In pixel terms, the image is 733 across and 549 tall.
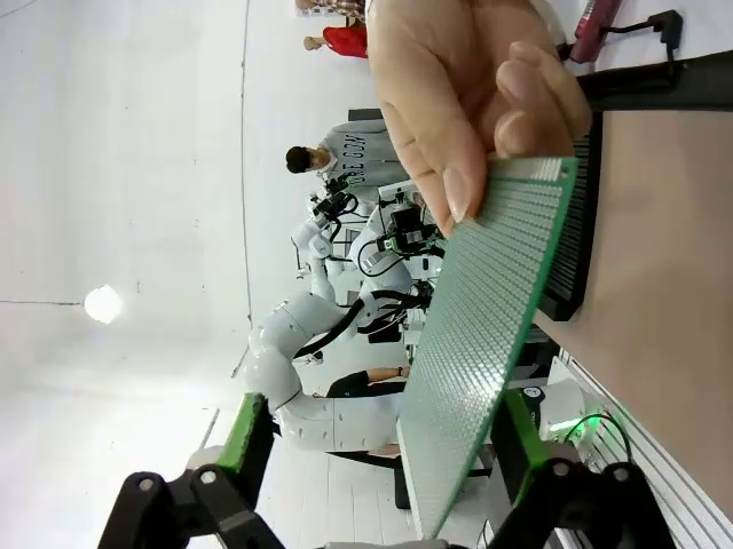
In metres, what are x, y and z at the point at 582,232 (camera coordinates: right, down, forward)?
(0.320, -0.076, 0.560)

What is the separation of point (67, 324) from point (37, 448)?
2600mm

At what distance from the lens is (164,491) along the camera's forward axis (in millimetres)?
89

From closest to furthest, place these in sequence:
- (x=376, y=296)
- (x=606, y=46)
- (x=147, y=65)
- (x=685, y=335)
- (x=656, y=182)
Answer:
(x=685, y=335), (x=656, y=182), (x=606, y=46), (x=376, y=296), (x=147, y=65)

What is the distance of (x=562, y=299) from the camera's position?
23.85 inches

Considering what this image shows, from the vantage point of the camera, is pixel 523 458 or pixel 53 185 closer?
pixel 523 458

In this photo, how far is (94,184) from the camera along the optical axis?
468.1 cm

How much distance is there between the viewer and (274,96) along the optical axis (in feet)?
15.485

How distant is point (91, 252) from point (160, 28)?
3232 millimetres

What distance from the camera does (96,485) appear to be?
106.25 inches

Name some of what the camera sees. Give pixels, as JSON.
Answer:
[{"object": "PCB", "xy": [487, 320]}]

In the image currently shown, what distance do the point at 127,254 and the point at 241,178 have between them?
197.1 cm

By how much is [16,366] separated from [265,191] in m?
4.465

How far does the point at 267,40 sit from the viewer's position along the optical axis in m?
4.412

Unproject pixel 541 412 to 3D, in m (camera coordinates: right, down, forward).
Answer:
(0.354, 0.265, 0.770)

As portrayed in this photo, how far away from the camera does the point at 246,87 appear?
4.621m

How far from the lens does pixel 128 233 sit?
501.6cm

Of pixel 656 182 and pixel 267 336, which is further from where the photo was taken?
pixel 267 336
